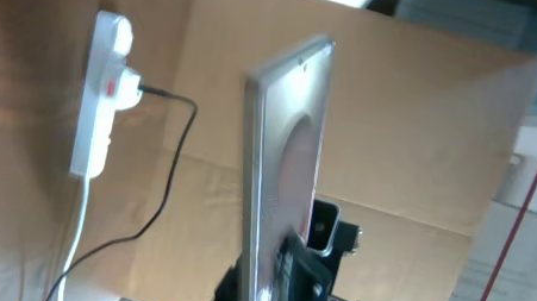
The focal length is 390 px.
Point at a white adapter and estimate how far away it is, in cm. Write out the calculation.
Location: (111, 83)
Opposite edges: (82, 92), (137, 101)
Span in the image = √((137 − 82)² + (101 − 92)²) = 56 px
Real span ≈ 6.7 cm
Distance from the camera = focal length × real span ÷ span in the image = 390 × 6.7 ÷ 56 = 46.7 cm
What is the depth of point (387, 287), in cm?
92.9
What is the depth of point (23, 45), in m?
0.349
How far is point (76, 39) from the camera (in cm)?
43.9
